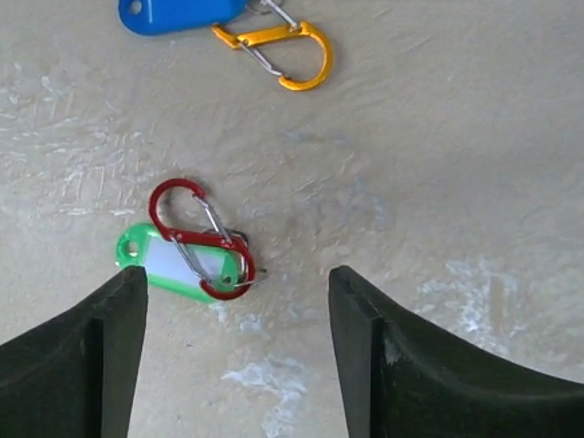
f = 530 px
- If the camera pans steadily, which direction, right or left, makes the green tag near (x=141, y=247) drop out of view soonest?
- Right.
- If the photo is revealed on screen with a downward wipe, which of the blue-tagged key near (x=173, y=0) or the red clip shows up first?
- The blue-tagged key.
- Reading the image line by line, starting at the top like a page of text, which of the red clip or the blue-tagged key near (x=173, y=0) comes earlier?
- The blue-tagged key.
